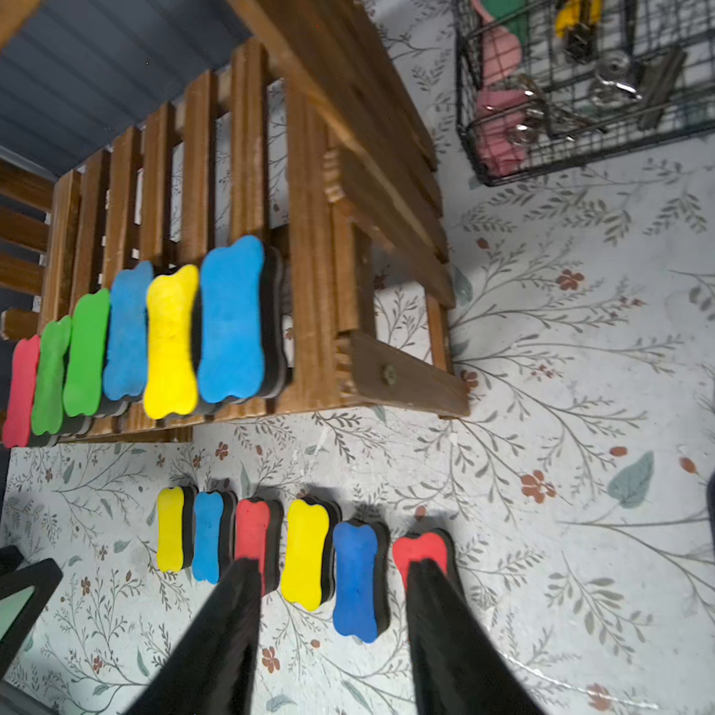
Input: Check whether the blue eraser at column 360, row 540 measures more than 7 cm from side to side. Yes or no?
Output: no
Input: Depth estimate for the red eraser at column 27, row 353, please. Report lengths in centimetres.
Output: It's roughly 28.3 cm from the lens.
